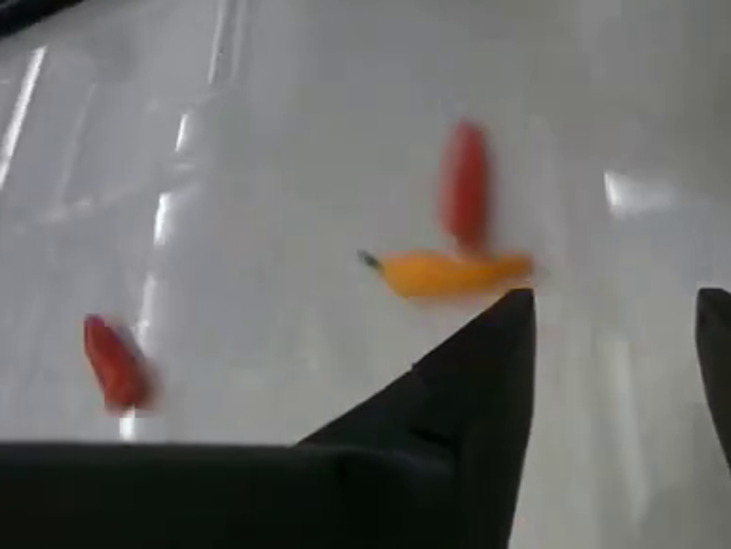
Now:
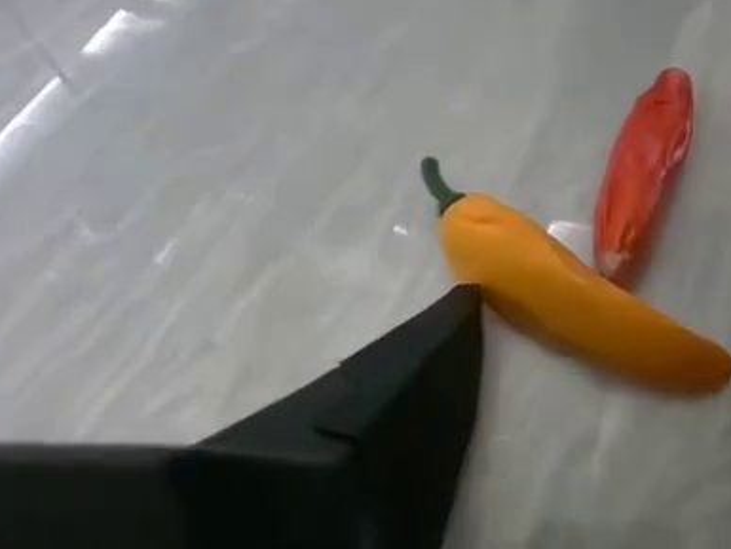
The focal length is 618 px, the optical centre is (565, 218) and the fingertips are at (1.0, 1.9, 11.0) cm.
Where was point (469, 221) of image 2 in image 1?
[399, 266]
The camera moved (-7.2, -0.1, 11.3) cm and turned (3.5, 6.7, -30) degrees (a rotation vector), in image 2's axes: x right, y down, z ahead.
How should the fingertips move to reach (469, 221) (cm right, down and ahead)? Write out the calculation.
In image 1: (399, 266)
Lens distortion: small
Without the rotation = (399, 266) rotated by (-3.5, -6.7, 30) degrees = (310, 193)
Shift in x = 310 - 469 = -159 px
Pixels from centre = 310 - 565 = -255 px
Depth = (focal length * move right - pixels from centre * move ahead) / shift = (618 * (-7.2) - (-255) * 11.3) / (-159) = (-4449.6 - (-2881.5)) / (-159) = -1568.1 / (-159) = 9.9 cm
Right of the camera = (x - centre x) * depth / focal length = (469 - 565) * 9.9 / 618 = -1.5 cm
Down from the camera = (y - centre y) * depth / focal length = (221 - 218) * 9.9 / 618 = 0.0 cm
From the fingertips = (right, down, depth) - fingertips = (-1.5, 0.0, 9.9) - (1.0, 1.9, 11.0) = (-2.5, -1.9, -1.1) cm
Would closing now pinch that exact spot? no
